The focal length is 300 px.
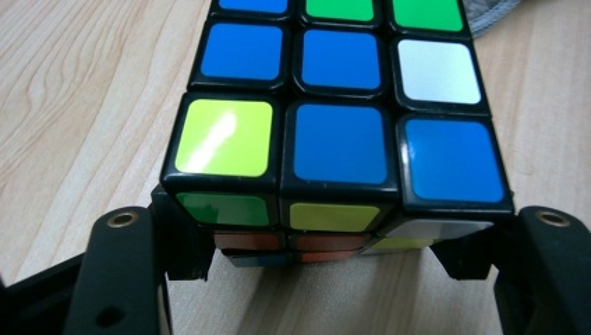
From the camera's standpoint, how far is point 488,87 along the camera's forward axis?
123mm

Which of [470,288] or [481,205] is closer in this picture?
[481,205]

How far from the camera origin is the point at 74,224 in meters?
0.108

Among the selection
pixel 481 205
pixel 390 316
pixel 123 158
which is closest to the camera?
pixel 481 205

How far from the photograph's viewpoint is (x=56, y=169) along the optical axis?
0.117 metres

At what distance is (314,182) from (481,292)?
3.15 inches

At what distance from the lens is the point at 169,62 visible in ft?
0.449

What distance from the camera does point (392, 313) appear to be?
92mm

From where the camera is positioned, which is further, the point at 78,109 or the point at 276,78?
the point at 78,109

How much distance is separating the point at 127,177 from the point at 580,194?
163mm

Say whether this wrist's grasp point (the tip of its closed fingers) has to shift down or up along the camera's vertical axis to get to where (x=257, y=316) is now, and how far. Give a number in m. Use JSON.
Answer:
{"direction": "down", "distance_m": 0.039}

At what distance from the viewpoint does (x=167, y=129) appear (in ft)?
0.401

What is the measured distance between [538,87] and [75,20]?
8.52 inches

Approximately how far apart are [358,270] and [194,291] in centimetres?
5.3

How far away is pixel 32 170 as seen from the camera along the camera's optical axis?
0.118m

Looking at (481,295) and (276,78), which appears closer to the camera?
(276,78)

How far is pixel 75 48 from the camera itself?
0.144 meters

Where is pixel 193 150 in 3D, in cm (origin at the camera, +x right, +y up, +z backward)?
(-1.7, 0.3, -5.0)

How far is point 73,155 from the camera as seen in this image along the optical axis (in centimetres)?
11.9

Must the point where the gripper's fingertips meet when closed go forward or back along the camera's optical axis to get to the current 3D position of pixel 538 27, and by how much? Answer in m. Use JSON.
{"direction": "forward", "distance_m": 0.022}

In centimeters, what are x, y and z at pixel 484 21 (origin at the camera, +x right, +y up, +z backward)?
(8.2, 6.3, -12.9)

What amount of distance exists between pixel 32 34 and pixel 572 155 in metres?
0.243

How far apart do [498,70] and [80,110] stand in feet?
0.586

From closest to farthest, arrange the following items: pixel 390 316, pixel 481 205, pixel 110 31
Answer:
pixel 481 205 < pixel 390 316 < pixel 110 31

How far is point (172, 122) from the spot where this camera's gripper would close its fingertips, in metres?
0.067

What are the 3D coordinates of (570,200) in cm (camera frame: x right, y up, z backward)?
(9.5, -1.1, -10.3)

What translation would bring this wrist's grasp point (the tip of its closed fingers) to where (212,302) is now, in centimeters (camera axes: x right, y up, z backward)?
(-3.7, -3.6, 1.7)
